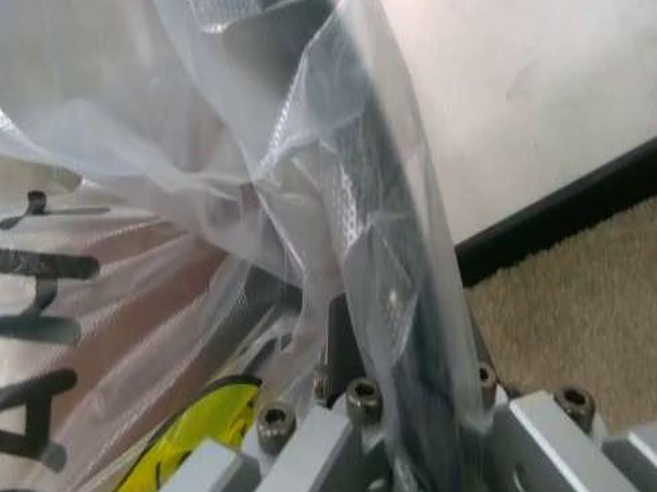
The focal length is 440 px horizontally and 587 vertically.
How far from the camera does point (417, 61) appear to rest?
1.216 ft

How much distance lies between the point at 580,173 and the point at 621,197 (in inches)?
1.91

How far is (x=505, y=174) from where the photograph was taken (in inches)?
16.83

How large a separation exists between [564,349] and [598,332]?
0.104 feet

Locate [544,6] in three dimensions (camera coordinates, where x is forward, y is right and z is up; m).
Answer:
(0.352, 0.173, 0.144)

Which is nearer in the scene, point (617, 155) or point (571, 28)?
point (571, 28)

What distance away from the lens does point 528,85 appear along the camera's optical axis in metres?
0.384

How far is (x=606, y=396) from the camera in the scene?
365 millimetres

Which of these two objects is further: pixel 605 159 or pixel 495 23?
pixel 605 159

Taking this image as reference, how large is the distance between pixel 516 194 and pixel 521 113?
0.068 m

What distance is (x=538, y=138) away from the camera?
409 millimetres

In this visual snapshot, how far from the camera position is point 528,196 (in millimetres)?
441

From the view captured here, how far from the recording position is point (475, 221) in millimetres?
453

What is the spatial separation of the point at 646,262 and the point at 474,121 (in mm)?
197

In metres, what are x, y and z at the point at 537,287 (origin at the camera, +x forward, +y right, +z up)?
(0.449, 0.217, -0.033)

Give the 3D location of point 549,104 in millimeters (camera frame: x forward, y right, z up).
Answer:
(394, 199, 96)

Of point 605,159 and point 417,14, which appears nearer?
point 417,14

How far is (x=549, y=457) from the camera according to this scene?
0.068 metres

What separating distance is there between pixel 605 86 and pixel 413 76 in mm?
175

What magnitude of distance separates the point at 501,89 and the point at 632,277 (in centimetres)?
18.6

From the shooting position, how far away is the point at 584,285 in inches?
16.77
